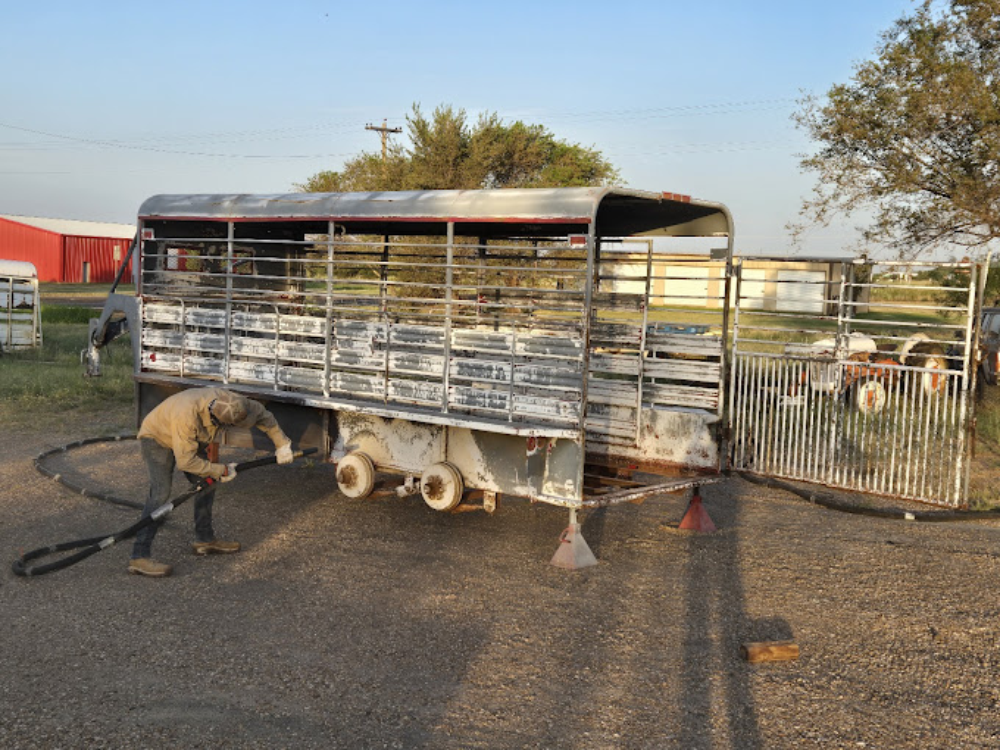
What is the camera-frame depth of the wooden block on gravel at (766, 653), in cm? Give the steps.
Edges: (741, 653), (799, 649)
Physical size across the line of sight ~ 34.9 cm
Size in the image = sqrt((799 - 741)**2 + (653 - 649)**2) = 58 px
Focal length ~ 980 px
Distance = focal length * physical size / size in the image = 980 * 34.9 / 58 = 589.7 cm
